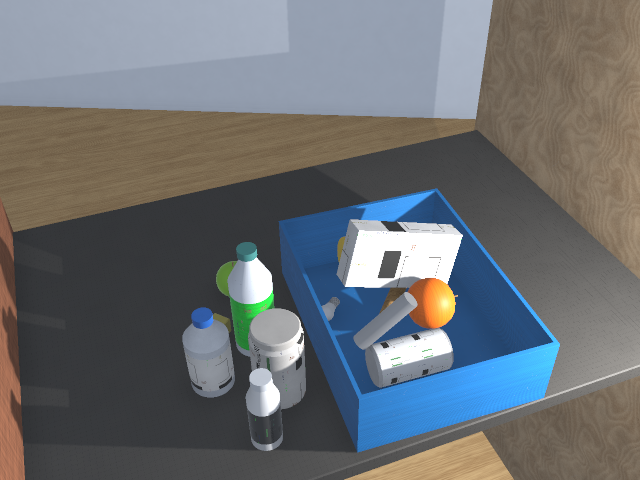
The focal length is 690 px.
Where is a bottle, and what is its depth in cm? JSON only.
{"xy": [248, 292], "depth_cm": 102.7}
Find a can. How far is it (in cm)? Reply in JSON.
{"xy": [409, 357], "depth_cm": 103.1}
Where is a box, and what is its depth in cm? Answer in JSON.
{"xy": [396, 253], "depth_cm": 106.8}
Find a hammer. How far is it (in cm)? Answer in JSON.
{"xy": [386, 317], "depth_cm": 101.4}
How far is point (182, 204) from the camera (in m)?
1.44
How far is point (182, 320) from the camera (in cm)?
118.3
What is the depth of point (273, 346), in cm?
94.6
